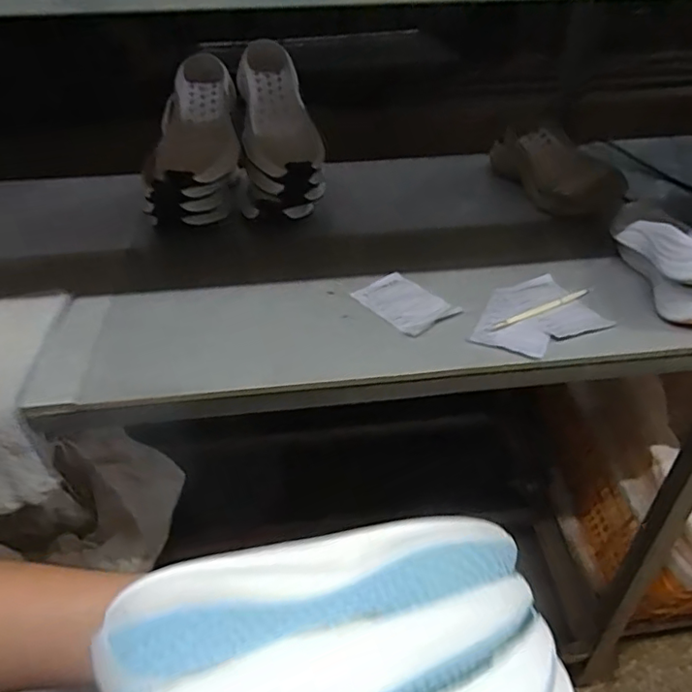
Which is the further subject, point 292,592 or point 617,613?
point 617,613

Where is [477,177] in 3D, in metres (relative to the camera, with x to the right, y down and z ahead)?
(0.244, -0.312, 1.075)

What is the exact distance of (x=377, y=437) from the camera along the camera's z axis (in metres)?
1.539

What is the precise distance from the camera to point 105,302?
75.6 cm

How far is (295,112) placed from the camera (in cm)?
95.5

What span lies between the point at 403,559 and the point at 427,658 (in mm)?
47

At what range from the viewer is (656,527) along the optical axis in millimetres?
945

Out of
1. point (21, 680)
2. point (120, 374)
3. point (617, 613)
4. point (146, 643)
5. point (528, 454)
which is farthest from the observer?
point (528, 454)

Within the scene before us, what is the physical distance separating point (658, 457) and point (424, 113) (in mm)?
1468

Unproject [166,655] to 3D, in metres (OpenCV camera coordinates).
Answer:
(-0.084, 0.146, 0.272)

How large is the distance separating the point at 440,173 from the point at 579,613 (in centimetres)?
98.8

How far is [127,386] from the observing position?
0.624m

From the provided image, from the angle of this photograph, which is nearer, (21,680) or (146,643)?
(146,643)

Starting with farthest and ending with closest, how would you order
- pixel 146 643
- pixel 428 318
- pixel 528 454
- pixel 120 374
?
pixel 528 454
pixel 428 318
pixel 120 374
pixel 146 643

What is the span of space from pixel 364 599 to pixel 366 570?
1.6cm

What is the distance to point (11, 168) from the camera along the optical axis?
1.135 m

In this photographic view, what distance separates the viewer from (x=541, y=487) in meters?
1.454

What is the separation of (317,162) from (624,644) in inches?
49.76

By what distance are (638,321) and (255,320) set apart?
46.8 centimetres

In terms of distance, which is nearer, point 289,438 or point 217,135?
point 217,135

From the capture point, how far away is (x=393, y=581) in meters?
0.303

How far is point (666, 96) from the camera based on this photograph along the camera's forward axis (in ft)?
6.724

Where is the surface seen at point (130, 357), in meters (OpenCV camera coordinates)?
(-0.249, 0.013, 0.669)
